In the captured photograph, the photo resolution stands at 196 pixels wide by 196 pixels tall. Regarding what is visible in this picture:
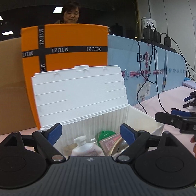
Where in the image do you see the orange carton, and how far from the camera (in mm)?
(65, 46), 222 mm

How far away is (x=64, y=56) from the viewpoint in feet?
0.754

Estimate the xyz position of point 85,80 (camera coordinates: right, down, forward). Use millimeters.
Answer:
(-26, -36, 232)

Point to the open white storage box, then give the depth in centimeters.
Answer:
(139, 119), 25.2 centimeters

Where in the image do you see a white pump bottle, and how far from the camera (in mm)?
[84, 147], 177 mm

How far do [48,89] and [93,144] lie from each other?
0.129 metres

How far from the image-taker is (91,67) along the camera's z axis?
0.241 meters

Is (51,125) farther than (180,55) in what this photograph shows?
No

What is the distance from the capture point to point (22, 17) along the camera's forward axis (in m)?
2.056

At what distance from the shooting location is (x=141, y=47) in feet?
1.389

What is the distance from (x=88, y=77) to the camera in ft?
0.776

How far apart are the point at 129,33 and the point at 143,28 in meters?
0.847

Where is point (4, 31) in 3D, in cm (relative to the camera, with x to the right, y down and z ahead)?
(-262.3, -194.3, 194.6)

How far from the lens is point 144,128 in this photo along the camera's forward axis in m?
0.242

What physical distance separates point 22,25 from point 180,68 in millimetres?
3680

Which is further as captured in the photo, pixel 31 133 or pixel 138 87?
pixel 138 87

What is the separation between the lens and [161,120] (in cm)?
17.7

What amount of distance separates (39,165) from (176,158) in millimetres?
82

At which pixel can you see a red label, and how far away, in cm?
[108, 143], 21.8 cm

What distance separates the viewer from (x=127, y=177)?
0.145ft
